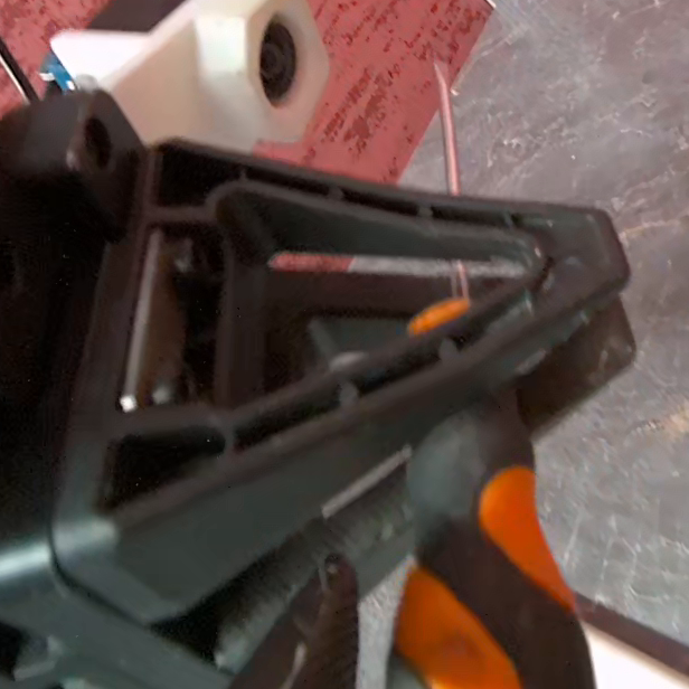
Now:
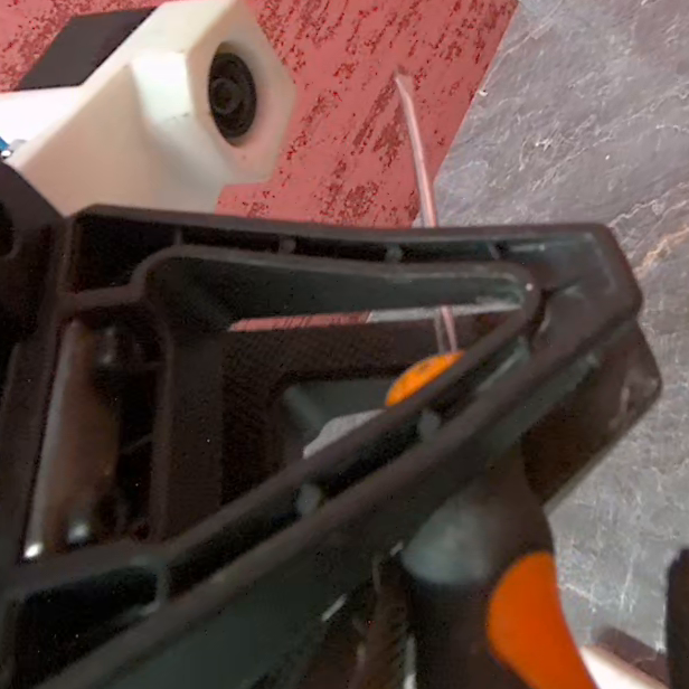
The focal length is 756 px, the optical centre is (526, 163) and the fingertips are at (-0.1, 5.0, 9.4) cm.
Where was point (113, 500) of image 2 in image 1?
[186, 376]
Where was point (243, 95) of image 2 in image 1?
[285, 62]
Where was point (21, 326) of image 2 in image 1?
[113, 228]
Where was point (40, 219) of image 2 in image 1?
[128, 144]
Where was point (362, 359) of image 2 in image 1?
[380, 301]
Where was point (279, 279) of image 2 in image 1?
[327, 220]
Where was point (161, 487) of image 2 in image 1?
[223, 372]
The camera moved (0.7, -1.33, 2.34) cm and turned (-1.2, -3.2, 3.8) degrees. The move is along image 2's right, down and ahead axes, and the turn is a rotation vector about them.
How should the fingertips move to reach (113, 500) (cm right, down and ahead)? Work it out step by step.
Match in image 1: (186, 376)
Lens distortion: small
With the camera's turn undone = (186, 376) rotated by (1.2, 3.2, -3.8) degrees = (251, 374)
Shift in x = 251 - 113 = 138 px
Pixels from centre = 251 - 526 = -275 px
Depth = (focal length · move right - pixels from centre · move ahead) / shift = (756 · 0.7 - (-275) · 2.34) / 138 = (529.2 - (-643.5)) / 138 = 1172.7 / 138 = 8.5 cm
Right of the camera ≈ -4.6 cm
Down from the camera ≈ 3.5 cm
Offset = (right, down, depth) - fingertips = (-4.6, 3.5, 8.5) - (-0.1, 5.0, 9.4) = (-4.5, -1.5, -0.9) cm
Would the fingertips close on that exact spot? maybe
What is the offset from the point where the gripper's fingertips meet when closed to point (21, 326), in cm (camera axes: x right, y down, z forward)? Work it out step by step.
Match in image 1: (113, 228)
Lens distortion: small
With the camera's turn undone = (113, 228) rotated by (1.2, 3.2, -3.8) degrees = (171, 236)
Shift in x = 171 - 21 = 150 px
Pixels from centre = 171 - 526 = -355 px
Depth = (focal length · move right - pixels from centre · move ahead) / shift = (756 · 0.7 - (-355) · 2.34) / 150 = (529.2 - (-830.7)) / 150 = 1359.9 / 150 = 9.1 cm
Right of the camera ≈ -6.1 cm
Down from the camera ≈ 1.8 cm
Offset = (right, down, depth) - fingertips = (-6.1, 1.8, 9.1) - (-0.1, 5.0, 9.4) = (-6.0, -3.2, -0.3) cm
Would the fingertips close on that exact spot? no
